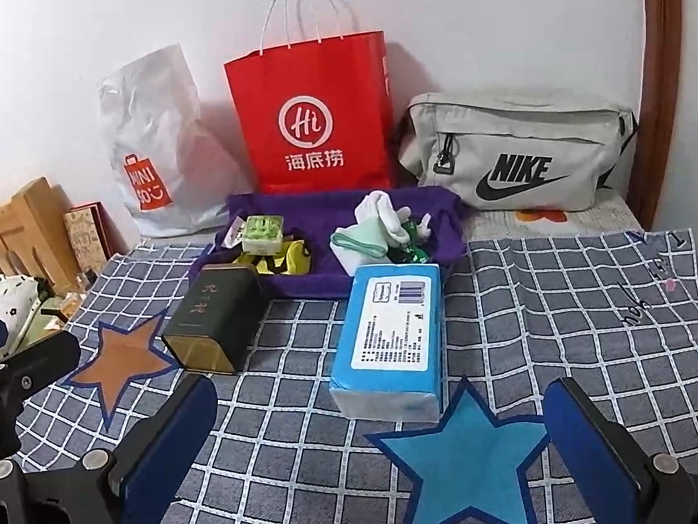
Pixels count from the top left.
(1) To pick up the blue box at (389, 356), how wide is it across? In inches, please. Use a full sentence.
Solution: The real width of the blue box at (389, 356) is roughly 4 inches.
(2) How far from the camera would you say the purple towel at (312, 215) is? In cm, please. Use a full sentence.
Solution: The range from the camera to the purple towel at (312, 215) is 61 centimeters.
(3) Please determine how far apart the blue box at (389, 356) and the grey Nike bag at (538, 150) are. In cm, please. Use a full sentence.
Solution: From the blue box at (389, 356) to the grey Nike bag at (538, 150) it is 39 centimeters.
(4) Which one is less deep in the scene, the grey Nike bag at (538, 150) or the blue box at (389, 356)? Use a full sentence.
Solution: Comparing the grey Nike bag at (538, 150) with the blue box at (389, 356), the nearer to the camera is the blue box.
